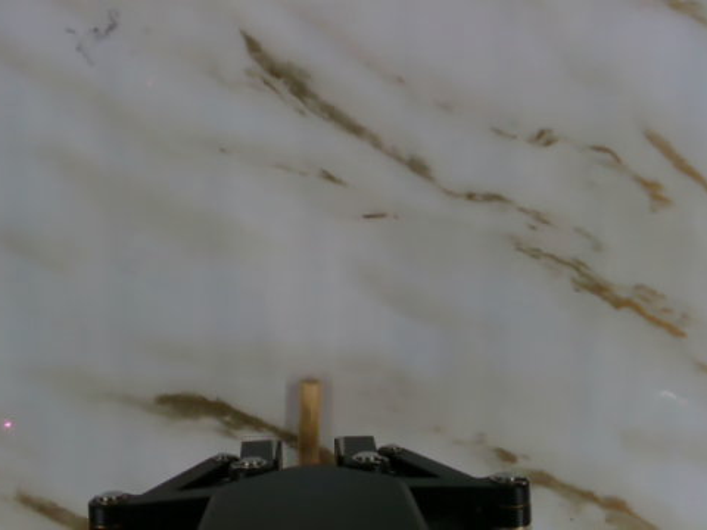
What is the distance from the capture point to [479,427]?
0.982 ft

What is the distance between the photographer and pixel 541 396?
300 millimetres

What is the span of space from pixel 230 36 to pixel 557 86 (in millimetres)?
135

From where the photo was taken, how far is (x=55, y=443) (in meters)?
0.28

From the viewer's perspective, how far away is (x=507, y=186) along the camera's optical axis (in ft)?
0.94

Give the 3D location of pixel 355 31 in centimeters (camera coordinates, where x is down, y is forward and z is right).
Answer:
(-9.3, 26.9, 0.1)

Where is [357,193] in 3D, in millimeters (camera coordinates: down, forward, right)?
(-30, 279, 2)

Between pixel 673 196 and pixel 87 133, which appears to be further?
pixel 673 196

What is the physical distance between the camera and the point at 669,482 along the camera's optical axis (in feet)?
1.02

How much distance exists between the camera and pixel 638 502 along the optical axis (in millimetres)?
312

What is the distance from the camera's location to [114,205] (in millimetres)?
269

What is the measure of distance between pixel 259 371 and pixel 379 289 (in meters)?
0.06

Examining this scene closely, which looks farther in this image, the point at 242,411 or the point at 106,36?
the point at 242,411

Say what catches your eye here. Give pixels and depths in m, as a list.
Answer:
- thin wooden stick (311,412): 0.289 m

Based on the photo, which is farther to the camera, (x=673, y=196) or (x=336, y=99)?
(x=673, y=196)

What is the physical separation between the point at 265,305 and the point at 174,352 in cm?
4.4

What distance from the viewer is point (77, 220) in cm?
26.8

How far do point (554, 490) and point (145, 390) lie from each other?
189 millimetres
